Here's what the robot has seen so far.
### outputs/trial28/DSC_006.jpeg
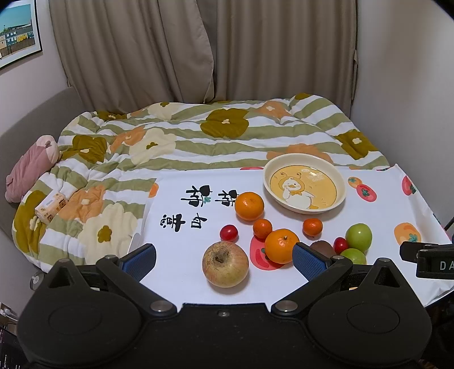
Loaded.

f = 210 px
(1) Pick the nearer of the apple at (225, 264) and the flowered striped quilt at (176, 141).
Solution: apple
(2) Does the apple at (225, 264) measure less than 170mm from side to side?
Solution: yes
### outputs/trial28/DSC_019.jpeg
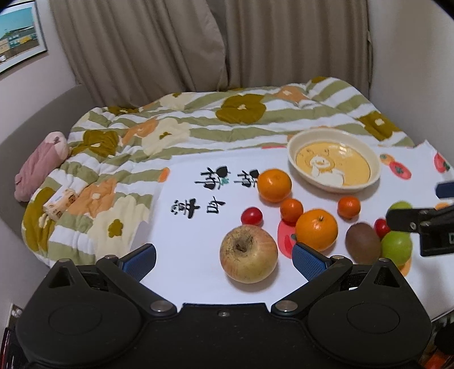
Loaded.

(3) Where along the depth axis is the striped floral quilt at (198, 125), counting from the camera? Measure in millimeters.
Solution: 974
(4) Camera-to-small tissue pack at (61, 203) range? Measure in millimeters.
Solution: 665
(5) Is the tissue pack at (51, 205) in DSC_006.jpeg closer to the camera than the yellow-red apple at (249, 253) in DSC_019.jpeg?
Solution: no
